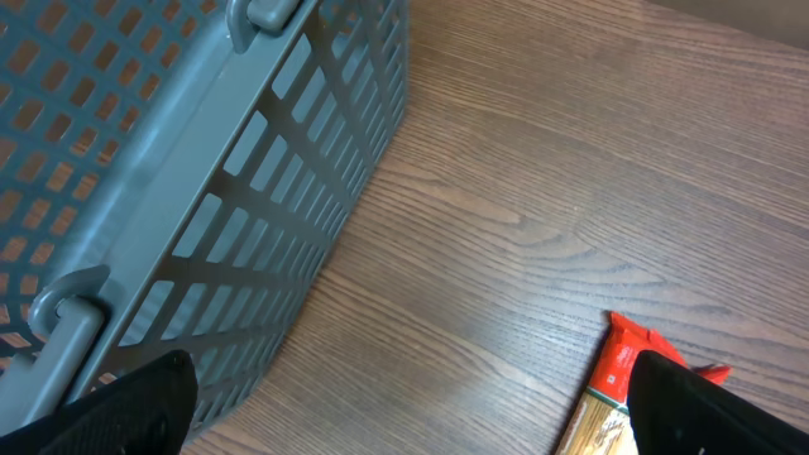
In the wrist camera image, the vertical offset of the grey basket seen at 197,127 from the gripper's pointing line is 4 cm up.
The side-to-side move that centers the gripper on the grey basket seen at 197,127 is 7 cm to the left.
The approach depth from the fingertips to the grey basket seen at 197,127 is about 7 cm.
